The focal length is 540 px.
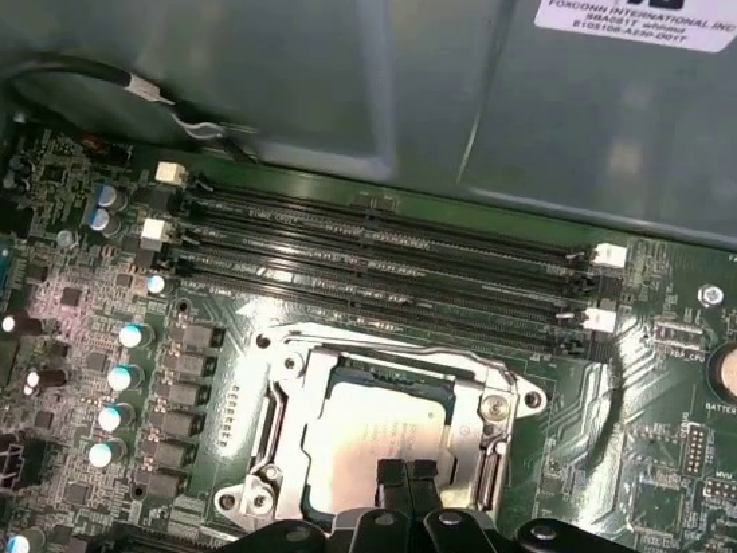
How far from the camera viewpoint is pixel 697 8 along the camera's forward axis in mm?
77

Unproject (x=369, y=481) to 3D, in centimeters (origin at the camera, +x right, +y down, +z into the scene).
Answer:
(0.0, 6.6, 17.2)

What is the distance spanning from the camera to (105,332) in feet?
0.63

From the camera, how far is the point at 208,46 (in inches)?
4.86

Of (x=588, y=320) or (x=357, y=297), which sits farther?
(x=357, y=297)

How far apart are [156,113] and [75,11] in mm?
54

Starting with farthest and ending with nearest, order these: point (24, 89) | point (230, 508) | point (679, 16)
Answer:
point (230, 508), point (24, 89), point (679, 16)

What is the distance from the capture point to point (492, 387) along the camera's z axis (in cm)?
17.7

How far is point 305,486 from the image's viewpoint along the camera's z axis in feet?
0.57

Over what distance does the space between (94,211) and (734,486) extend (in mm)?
237

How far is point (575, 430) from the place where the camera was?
176 mm

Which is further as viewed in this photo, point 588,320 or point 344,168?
point 344,168

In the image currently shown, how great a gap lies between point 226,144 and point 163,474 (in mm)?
116

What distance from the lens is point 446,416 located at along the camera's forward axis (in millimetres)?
174

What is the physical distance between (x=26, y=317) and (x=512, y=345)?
0.562ft

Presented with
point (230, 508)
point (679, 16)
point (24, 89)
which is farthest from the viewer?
point (230, 508)

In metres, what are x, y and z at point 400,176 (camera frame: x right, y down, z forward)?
(0.011, -0.034, 0.184)

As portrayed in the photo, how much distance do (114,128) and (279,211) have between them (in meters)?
0.07

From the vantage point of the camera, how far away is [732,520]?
16.9 centimetres

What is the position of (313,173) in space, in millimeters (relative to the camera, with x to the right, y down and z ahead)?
(-20, -37, 195)

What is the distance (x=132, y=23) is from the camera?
0.393ft

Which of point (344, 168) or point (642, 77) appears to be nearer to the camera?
point (642, 77)

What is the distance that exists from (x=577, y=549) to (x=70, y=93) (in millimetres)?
185
